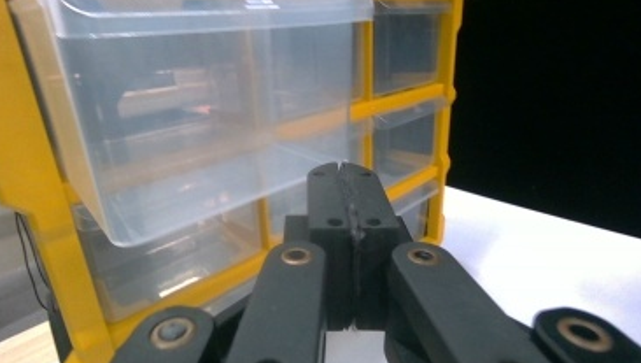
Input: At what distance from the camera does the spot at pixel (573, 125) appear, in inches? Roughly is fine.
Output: About 40 inches from the camera.
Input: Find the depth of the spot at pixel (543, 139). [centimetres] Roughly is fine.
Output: It's 109 centimetres away.
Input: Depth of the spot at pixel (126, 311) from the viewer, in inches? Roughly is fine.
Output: 9 inches or so.
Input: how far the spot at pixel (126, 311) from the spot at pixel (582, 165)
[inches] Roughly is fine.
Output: It comes to 46 inches.
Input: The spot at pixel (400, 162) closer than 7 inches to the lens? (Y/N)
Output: N
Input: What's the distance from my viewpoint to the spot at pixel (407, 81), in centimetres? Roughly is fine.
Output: Roughly 37 centimetres from the viewpoint.
